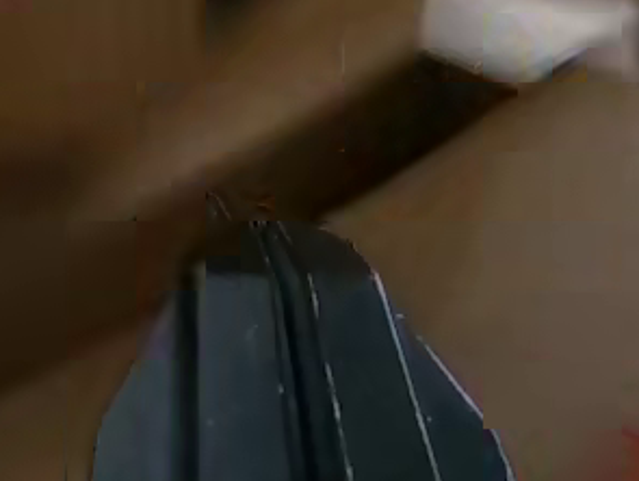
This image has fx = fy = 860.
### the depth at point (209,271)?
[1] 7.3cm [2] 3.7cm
1

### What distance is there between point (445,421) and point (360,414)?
0.7cm

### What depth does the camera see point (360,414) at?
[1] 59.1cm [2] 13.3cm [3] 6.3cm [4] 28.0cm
3

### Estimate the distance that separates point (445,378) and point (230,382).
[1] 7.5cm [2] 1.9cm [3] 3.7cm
2

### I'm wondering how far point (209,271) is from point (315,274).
0.9cm

